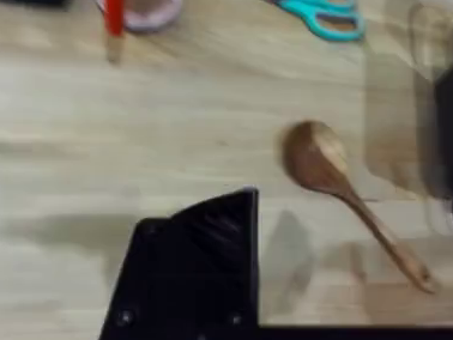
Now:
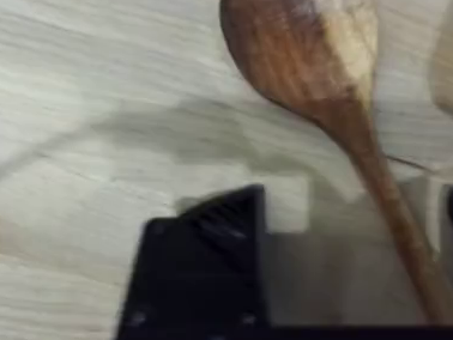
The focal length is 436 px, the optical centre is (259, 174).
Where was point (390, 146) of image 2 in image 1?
[362, 194]
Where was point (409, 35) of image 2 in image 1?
[353, 146]
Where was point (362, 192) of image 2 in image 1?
[357, 217]
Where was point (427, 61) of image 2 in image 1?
[363, 155]
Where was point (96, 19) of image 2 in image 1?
[231, 173]
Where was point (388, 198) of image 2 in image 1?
[369, 216]
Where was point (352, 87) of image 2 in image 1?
[342, 174]
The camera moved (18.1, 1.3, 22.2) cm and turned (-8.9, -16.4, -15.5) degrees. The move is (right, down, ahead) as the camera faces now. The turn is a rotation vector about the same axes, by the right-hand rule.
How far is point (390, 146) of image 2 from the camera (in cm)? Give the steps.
Same point in image 1: (362, 194)
Lens distortion: small
Corrected for the turn = (362, 194) rotated by (8.9, 16.4, 15.5) degrees = (505, 173)
Disparity in x = 505 - 390 = 115 px
Pixels from centre = 505 - 259 = 246 px
Depth = (focal length * move right - pixels from centre * move ahead) / disparity = (436 * 18.1 - 246 * 22.2) / 115 = (7891.6 - 5461.2) / 115 = 2430.4 / 115 = 21.1 cm
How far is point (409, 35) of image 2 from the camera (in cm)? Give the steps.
Same point in image 1: (353, 146)
Lens distortion: small
Corrected for the turn = (353, 146) rotated by (8.9, 16.4, 15.5) degrees = (513, 118)
Disparity in x = 513 - 409 = 104 px
Pixels from centre = 513 - 259 = 254 px
Depth = (focal length * move right - pixels from centre * move ahead) / disparity = (436 * 18.1 - 254 * 22.2) / 104 = (7891.6 - 5638.8) / 104 = 2252.8 / 104 = 21.7 cm
